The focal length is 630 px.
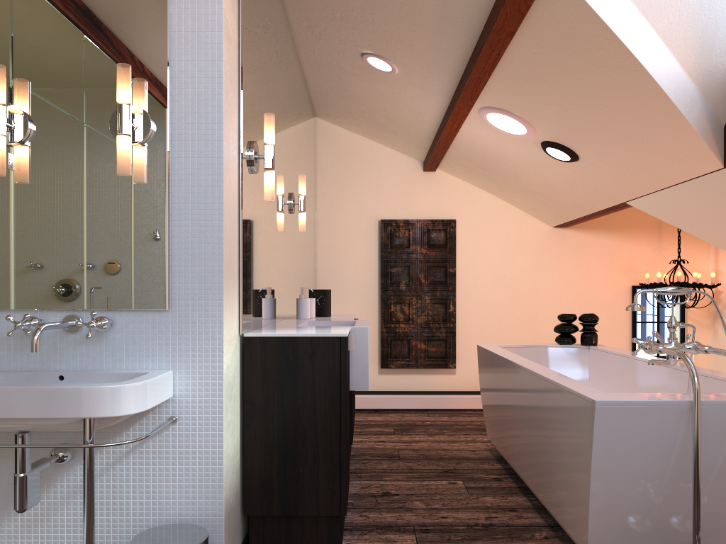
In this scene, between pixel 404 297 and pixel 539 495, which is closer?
pixel 539 495

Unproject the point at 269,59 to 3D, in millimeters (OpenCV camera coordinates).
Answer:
(-423, -1081, 2851)

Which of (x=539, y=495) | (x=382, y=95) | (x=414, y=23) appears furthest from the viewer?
(x=382, y=95)

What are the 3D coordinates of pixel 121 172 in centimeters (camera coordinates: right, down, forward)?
(-72, -37, 186)

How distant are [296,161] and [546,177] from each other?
5.57ft

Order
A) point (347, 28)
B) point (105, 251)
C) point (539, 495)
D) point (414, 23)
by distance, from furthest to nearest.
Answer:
point (347, 28), point (414, 23), point (539, 495), point (105, 251)

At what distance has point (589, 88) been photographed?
2787mm

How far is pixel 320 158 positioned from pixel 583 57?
315 centimetres

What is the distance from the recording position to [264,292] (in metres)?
2.66

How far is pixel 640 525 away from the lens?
2116 millimetres

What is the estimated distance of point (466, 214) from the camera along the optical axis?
5.42 meters

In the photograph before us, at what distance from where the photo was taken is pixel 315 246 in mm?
5424

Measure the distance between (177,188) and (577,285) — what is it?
4.23 metres

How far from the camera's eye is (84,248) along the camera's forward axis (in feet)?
6.38

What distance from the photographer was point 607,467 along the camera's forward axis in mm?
2033

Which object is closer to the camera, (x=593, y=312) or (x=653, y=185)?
(x=653, y=185)

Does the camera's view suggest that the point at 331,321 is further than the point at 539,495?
Yes

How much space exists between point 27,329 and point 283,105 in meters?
1.95

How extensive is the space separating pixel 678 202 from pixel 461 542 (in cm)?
215

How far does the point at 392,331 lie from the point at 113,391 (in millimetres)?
3828

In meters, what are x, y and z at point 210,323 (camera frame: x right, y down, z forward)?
(-0.48, 0.08, 1.96)

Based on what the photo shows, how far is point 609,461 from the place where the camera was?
203 centimetres

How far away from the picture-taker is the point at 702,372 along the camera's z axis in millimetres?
2665
